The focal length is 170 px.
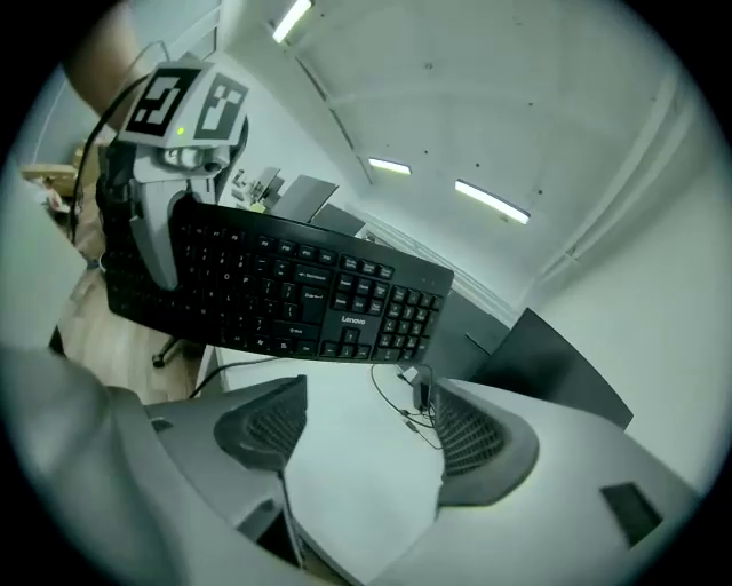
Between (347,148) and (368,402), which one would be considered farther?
(347,148)

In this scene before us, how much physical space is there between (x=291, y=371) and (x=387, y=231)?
14.025 feet

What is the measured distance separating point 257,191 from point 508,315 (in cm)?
427.3

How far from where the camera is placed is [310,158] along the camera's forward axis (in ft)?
10.881

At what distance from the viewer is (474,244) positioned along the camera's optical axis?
10.057ft

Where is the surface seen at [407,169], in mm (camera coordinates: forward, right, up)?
(2776, 733, 2275)

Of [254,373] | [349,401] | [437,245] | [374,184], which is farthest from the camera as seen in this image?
[374,184]

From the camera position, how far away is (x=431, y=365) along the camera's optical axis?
600 millimetres

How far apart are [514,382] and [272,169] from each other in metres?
2.628

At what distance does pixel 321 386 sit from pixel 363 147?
5193 millimetres

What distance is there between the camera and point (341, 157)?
373.3cm

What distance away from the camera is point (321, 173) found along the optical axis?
12.175ft

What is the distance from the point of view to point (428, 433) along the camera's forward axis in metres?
0.391

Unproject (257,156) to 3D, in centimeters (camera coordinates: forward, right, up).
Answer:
(259.4, -222.1, 274.9)

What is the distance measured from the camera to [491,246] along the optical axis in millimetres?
2880

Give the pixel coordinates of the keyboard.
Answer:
[287,299]

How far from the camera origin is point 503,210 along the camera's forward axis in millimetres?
1959

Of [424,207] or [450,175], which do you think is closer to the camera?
[450,175]
